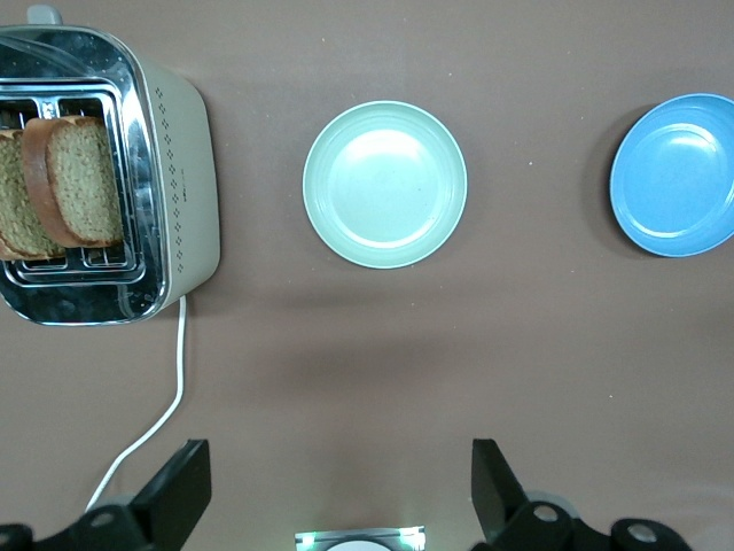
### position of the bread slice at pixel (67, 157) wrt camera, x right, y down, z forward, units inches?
(-9.4, -3.8, 13.6)

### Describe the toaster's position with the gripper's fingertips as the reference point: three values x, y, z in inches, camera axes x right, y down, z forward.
(-9.3, -9.1, 7.4)

